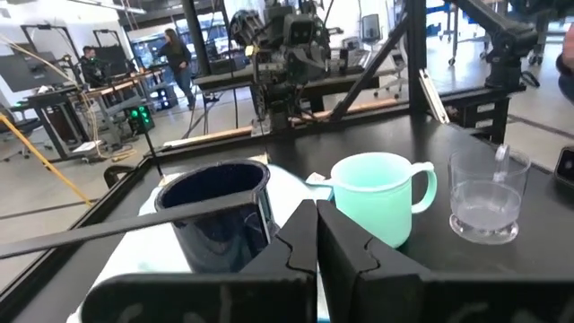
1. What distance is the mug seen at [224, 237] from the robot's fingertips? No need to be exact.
about 128 mm
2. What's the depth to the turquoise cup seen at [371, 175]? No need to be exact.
about 350 mm
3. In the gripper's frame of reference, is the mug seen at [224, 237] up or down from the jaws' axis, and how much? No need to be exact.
down by 71 mm
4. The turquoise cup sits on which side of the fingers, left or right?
right
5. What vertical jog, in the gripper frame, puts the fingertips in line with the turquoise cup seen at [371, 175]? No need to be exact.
down by 77 mm
